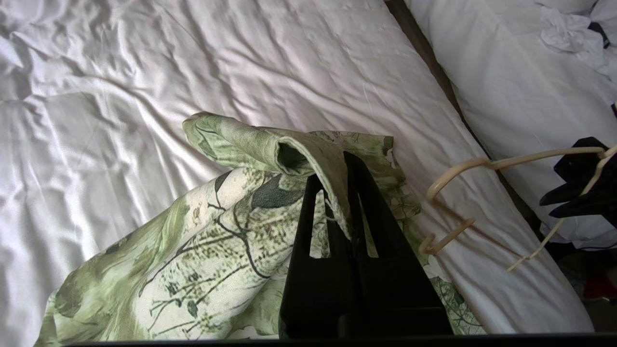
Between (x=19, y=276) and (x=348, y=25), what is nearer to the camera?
(x=19, y=276)

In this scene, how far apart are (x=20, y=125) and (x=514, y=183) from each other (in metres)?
1.281

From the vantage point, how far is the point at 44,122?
0.384m

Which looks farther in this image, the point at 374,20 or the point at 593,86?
the point at 593,86

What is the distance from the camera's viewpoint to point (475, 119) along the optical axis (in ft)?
3.578

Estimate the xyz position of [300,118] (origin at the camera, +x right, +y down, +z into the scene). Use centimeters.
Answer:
(-1.3, -9.3, 49.8)

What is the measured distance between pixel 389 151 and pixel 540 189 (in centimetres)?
77.3

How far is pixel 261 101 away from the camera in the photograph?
0.491m

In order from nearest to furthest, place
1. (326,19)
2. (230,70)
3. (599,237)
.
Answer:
(230,70) < (326,19) < (599,237)

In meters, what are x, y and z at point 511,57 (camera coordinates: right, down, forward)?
(0.632, -0.373, 0.965)

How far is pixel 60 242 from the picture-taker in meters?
0.334

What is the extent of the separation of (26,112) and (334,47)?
0.480 meters

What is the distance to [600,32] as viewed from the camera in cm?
93.5

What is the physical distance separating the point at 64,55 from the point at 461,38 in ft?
3.616

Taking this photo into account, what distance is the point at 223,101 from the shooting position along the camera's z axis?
18.55 inches

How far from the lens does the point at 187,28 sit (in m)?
0.507

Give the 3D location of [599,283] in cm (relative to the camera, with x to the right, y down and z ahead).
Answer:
(109.7, 39.7, 116.8)

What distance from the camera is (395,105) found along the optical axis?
57.6 cm

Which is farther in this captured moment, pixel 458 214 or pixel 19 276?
pixel 458 214

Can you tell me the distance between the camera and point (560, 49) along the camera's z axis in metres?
0.934

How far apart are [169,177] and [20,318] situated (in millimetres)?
194

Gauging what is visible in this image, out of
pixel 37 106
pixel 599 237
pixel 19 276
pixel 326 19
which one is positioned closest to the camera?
pixel 19 276

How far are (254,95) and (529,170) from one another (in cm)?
95.5
